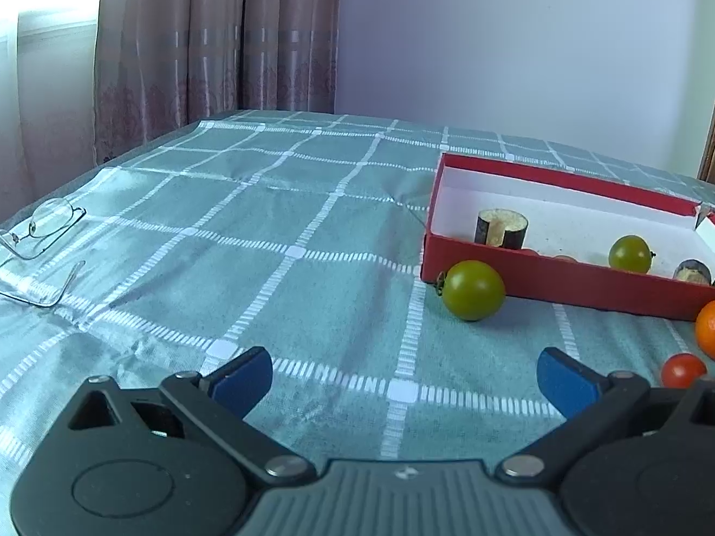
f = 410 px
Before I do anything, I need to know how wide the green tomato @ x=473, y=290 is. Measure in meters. roughly 0.035 m
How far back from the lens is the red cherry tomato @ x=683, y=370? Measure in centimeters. 17.3 cm, roughly.
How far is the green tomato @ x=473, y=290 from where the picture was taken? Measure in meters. It's about 0.214 m away.
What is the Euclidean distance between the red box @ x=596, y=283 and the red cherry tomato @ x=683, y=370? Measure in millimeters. approx 81 mm
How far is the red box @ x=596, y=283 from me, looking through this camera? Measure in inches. 9.3 in, roughly.
